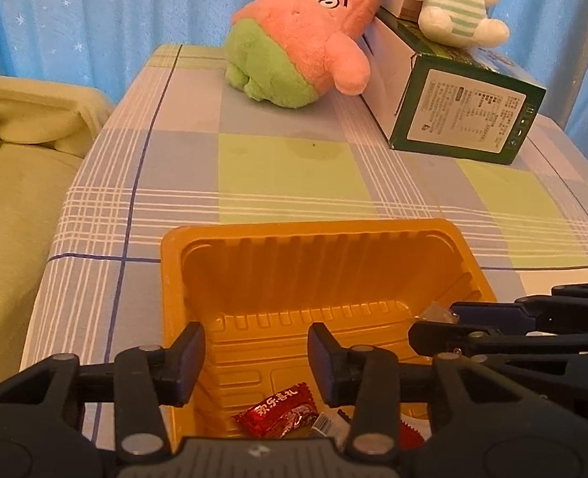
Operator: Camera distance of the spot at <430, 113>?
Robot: I'd estimate 425 mm.
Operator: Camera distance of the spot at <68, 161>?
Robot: I'd estimate 831 mm.
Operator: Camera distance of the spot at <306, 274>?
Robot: I'd estimate 269 mm.
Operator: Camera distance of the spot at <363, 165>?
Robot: I'd estimate 424 mm.
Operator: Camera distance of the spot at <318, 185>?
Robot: I'd estimate 386 mm.
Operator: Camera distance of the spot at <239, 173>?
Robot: I'd estimate 378 mm.
